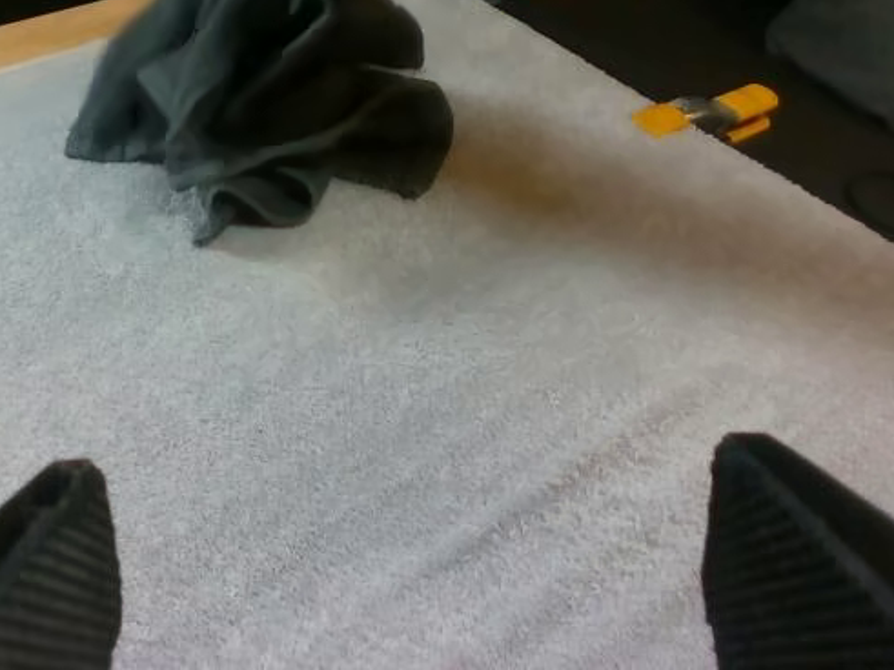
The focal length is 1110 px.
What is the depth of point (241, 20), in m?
0.586
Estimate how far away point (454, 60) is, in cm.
78.1
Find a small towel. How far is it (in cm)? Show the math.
Position in the image: (253, 86)
Edge pixels: (110, 161), (411, 18)
Size in pixels = √((411 − 110)² + (161 − 18)²) = 333 px
Actual size ≈ 19.4 cm
Distance = focal length × actual size / size in pixels = 1110 × 19.4 / 333 = 64.7 cm
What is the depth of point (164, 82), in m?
0.607
